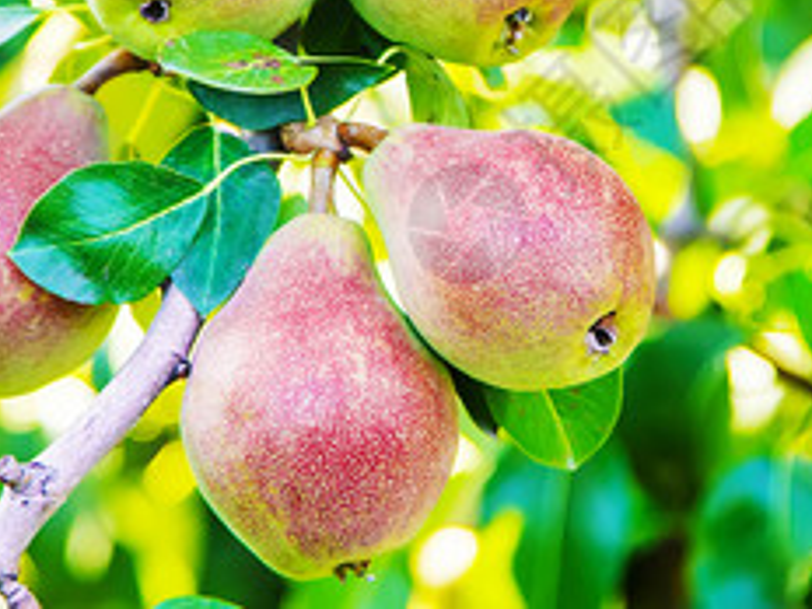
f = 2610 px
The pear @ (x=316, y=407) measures 0.06 metres across.
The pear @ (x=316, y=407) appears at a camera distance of 0.59 metres.
